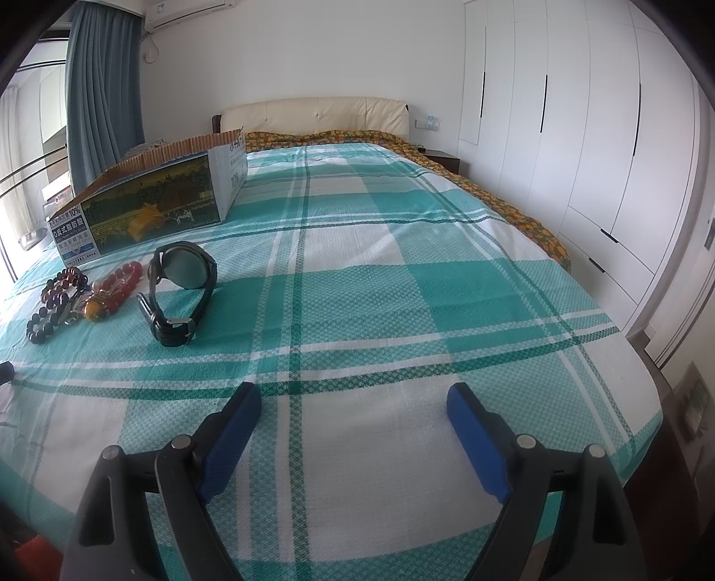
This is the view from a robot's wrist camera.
Operator: How distant is the surface at (x=455, y=301) from the surface at (x=278, y=481)? No need to be exact.
Robot: 14 cm
Operator: Does the gap between the lens and the surface at (x=182, y=398) exceed 6 cm?
Robot: Yes
Operator: Which object, the surface at (x=450, y=212) or the surface at (x=523, y=222), has more distance to the camera?
Robot: The surface at (x=523, y=222)
Operator: Please compare the surface at (x=510, y=372) and the surface at (x=278, y=481) and say which is nearer to the camera.
Robot: The surface at (x=278, y=481)
